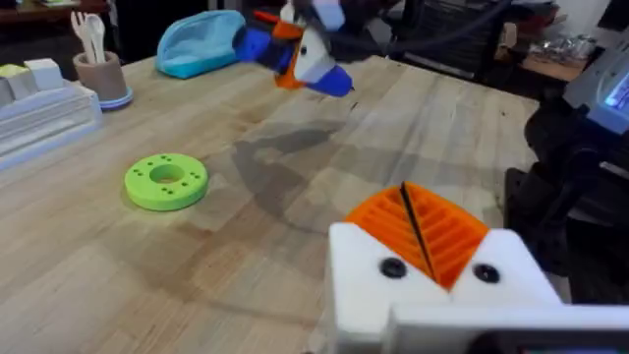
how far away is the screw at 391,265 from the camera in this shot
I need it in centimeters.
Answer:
About 11.3 centimeters from the camera.
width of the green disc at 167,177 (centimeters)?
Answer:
8.7 centimeters, roughly.
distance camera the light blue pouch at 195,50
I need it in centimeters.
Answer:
The light blue pouch at 195,50 sits about 66.9 centimeters away.
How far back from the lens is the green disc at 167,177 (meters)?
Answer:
Around 0.430 meters.
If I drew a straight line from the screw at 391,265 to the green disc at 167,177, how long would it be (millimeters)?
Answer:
376 millimeters
